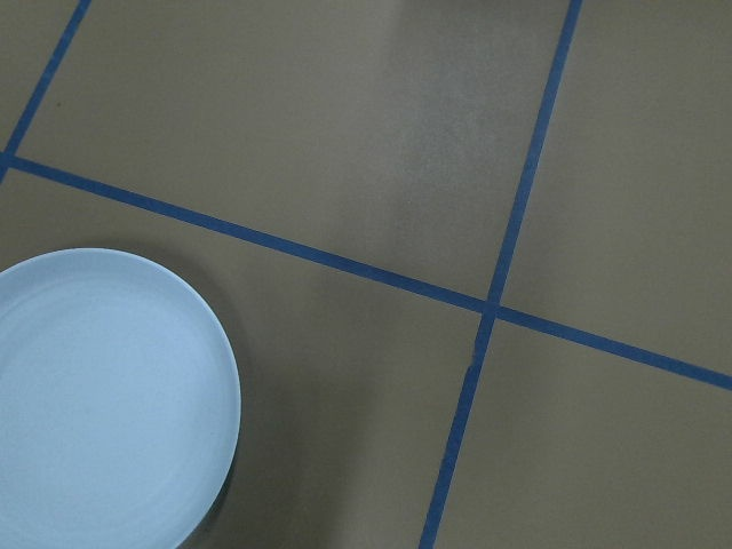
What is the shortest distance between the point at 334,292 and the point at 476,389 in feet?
0.419

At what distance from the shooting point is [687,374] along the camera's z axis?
393mm

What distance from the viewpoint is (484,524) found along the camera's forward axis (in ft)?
1.214

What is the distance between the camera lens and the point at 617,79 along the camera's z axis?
0.444 meters

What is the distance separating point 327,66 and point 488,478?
0.347 meters

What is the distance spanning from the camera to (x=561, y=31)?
1.485 ft

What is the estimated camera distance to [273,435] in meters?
0.382

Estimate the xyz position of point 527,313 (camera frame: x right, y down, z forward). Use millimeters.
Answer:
(122, 31, 401)

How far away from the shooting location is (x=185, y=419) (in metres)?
0.380

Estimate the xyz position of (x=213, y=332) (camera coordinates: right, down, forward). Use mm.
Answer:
(-109, 42, 375)

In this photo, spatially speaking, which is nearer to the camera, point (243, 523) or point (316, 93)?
point (243, 523)

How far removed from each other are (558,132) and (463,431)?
0.824 feet

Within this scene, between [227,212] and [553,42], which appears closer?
[227,212]

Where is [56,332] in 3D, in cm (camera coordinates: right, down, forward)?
(-22.8, 4.4, 38.8)

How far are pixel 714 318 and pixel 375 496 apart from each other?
0.288m

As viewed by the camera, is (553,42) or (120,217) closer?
(120,217)

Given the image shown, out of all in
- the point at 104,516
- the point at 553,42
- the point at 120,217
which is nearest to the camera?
the point at 104,516

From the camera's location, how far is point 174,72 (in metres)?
0.440

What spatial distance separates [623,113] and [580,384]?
22.6cm

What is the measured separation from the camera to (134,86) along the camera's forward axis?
438 mm

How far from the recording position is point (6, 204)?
1.363 feet

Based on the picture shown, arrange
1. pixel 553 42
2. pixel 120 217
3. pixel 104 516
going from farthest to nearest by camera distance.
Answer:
pixel 553 42, pixel 120 217, pixel 104 516

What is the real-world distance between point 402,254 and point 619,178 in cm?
18.6
